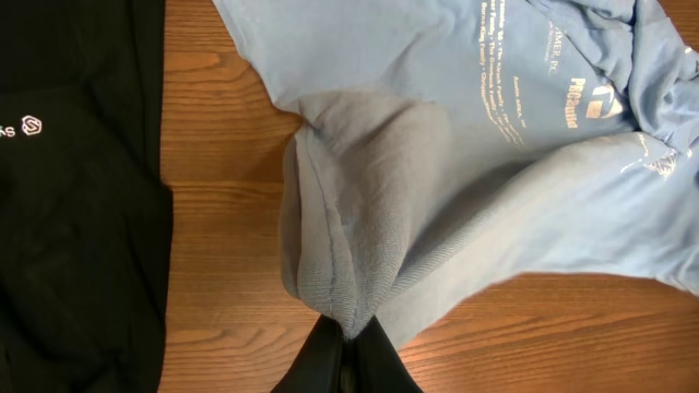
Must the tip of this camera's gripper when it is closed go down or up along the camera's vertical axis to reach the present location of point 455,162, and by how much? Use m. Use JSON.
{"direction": "up", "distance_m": 0.069}

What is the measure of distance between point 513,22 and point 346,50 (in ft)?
0.541

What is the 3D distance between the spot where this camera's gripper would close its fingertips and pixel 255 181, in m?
0.285

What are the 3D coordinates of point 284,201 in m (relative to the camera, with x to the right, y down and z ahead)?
(-0.066, 0.004, 0.353)

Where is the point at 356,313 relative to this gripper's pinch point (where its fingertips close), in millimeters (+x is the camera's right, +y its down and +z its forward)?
(2, -6, -10)

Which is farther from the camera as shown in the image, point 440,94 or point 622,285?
point 622,285

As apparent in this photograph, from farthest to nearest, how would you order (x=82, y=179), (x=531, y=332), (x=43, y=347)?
(x=531, y=332), (x=43, y=347), (x=82, y=179)

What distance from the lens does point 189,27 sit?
33.1cm

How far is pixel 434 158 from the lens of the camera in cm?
34.4

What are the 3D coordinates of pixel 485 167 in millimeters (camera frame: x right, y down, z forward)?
(135, -30, 355)

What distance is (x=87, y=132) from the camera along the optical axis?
1.060 feet

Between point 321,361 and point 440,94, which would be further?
point 440,94

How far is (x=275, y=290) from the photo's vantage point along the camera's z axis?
0.381 m

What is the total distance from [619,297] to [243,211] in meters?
0.449

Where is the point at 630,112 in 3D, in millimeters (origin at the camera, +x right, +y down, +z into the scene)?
(291, -88, 365)

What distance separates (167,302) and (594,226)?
0.464 metres

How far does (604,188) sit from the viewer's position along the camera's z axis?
0.370 meters

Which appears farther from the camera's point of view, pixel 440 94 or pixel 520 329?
pixel 520 329

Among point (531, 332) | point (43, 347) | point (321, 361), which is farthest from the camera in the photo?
point (531, 332)

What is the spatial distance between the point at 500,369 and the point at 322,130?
0.350 metres

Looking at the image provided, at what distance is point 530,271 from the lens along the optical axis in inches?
15.85

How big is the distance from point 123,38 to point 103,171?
0.123 m

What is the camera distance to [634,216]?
385 millimetres

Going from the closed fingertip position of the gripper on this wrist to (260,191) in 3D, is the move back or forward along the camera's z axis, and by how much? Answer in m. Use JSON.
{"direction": "forward", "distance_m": 0.266}

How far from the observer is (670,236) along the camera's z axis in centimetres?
39.4

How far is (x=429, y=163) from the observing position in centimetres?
34.2

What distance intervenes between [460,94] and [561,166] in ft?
0.399
